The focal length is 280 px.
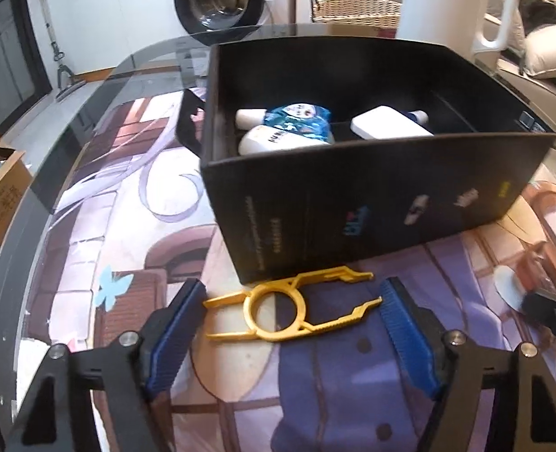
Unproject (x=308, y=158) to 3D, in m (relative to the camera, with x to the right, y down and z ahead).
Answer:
(0.008, -0.018, 0.074)

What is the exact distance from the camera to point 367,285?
12.5cm

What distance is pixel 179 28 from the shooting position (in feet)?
3.567

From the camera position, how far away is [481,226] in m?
0.141

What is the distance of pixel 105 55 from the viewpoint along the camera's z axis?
50.87 inches

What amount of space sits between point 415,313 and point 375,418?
0.050 m

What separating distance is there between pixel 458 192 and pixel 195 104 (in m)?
0.132

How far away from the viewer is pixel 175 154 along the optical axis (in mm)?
190

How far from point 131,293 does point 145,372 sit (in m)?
0.072

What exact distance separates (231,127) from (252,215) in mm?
84

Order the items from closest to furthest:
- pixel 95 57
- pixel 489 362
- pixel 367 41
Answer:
1. pixel 489 362
2. pixel 367 41
3. pixel 95 57

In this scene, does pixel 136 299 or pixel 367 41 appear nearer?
pixel 136 299

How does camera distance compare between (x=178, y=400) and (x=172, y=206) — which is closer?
(x=178, y=400)

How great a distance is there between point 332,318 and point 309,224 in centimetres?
4.8

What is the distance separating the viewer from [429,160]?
83 mm

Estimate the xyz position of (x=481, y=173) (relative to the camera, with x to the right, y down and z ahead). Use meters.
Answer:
(0.088, -0.022, 0.095)

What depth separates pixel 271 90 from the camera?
0.166 m

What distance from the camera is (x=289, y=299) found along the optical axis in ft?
0.407

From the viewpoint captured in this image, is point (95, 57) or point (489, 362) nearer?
point (489, 362)

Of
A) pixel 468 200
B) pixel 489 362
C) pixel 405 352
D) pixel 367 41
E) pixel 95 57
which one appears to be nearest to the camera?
pixel 489 362

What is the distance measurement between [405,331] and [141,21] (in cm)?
172.7

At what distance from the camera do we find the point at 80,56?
1.294 metres

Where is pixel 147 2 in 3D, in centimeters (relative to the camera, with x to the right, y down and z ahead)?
(-71.7, -114.9, 97.8)
